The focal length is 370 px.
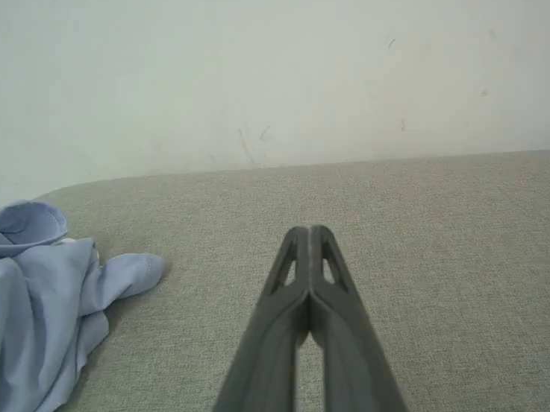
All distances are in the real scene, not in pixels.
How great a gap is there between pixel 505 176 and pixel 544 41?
264 millimetres

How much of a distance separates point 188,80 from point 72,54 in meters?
0.164

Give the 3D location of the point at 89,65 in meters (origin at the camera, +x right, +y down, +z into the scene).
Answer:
(-0.270, -0.206, 0.555)

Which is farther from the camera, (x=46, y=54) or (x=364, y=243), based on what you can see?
(x=46, y=54)

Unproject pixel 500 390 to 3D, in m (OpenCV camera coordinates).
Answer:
(0.133, 0.111, 0.206)

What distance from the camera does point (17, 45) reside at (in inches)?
21.43

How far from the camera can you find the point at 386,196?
1.241 feet

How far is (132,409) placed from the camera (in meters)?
0.239

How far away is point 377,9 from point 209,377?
47.9 centimetres

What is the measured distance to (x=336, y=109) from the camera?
56.8 centimetres

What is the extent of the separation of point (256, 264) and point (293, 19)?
1.172ft

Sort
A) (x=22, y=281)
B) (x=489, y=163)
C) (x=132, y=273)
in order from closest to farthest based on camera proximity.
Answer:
(x=22, y=281) → (x=132, y=273) → (x=489, y=163)

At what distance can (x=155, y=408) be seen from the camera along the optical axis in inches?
9.30

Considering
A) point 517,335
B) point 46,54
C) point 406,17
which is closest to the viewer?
point 517,335

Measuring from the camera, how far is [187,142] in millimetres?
623

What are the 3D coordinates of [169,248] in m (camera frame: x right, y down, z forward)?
(-0.096, 0.039, 0.355)

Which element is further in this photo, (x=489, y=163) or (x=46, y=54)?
(x=46, y=54)

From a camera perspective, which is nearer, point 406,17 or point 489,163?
point 489,163

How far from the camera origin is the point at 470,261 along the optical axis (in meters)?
0.282

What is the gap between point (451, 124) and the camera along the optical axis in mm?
565

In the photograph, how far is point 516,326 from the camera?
0.762ft

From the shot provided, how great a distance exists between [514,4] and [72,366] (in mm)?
629

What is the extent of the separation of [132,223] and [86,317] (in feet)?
0.469
